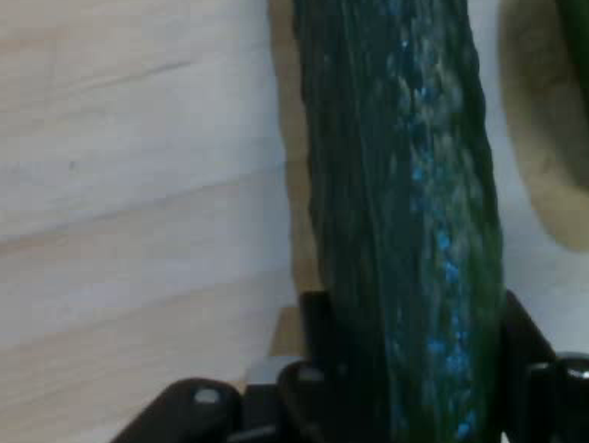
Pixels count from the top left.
depth of the spot at column 17, row 279 (m) = 0.22
the spot at column 436, row 227 or the spot at column 5, row 273 farther away = spot at column 5, row 273
camera-to-spot at column 213, row 375 distance (m) = 0.21
closer one (the spot at column 314, row 378, the spot at column 5, row 346) = spot at column 314, row 378
camera range to the spot at column 139, row 258 (m) = 0.22
